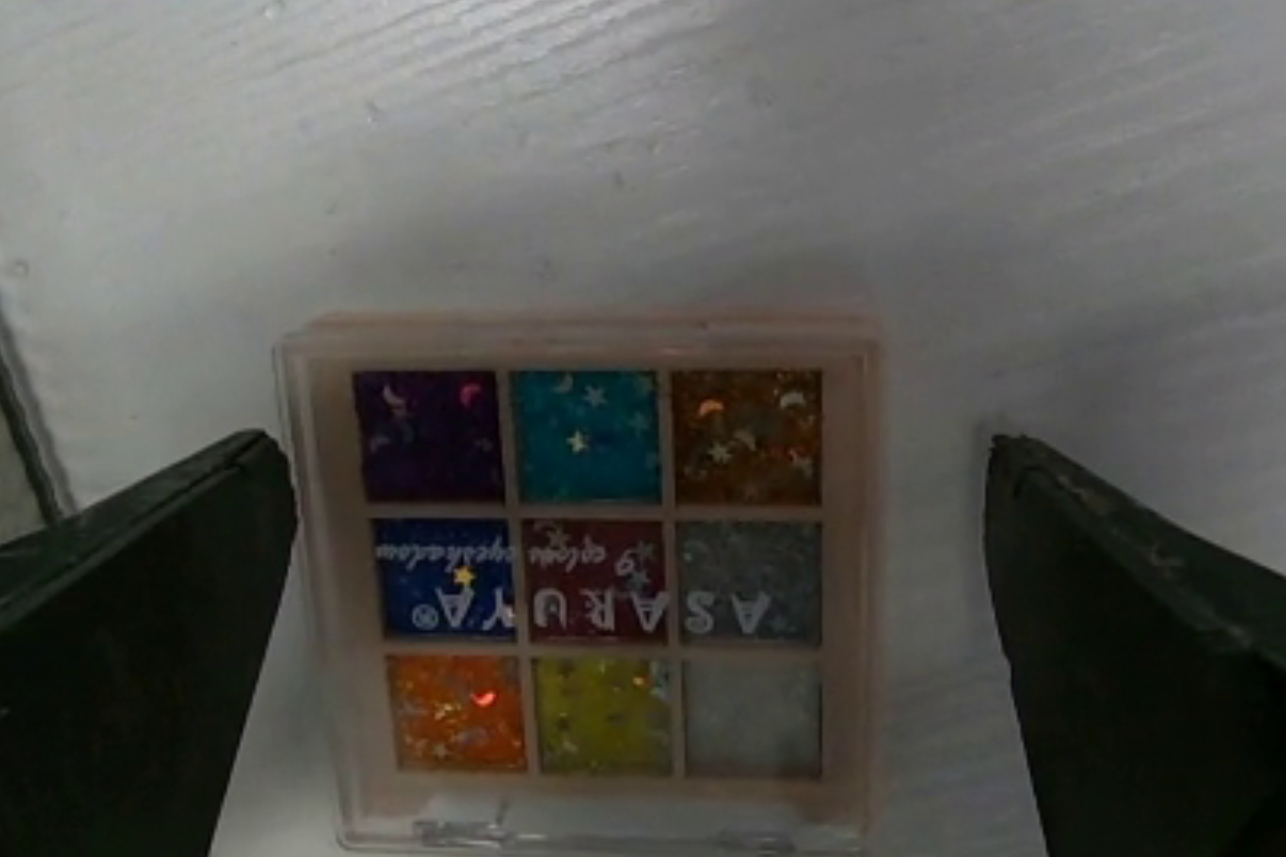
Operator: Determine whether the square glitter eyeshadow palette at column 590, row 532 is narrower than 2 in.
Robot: No.
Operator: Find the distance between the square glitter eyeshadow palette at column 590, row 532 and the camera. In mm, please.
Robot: 155 mm.
